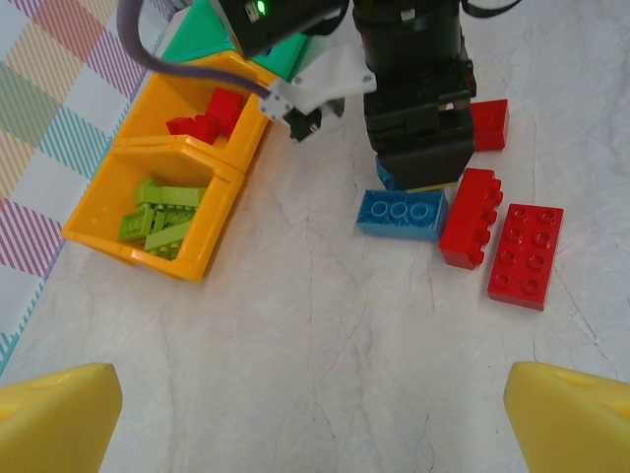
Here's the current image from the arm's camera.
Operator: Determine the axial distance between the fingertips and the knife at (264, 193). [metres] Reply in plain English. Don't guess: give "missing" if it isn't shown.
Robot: missing
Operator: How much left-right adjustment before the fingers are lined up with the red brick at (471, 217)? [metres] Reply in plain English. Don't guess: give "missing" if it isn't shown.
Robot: For the fingers to line up with the red brick at (471, 217), the hand should shift 0.107 m to the right.
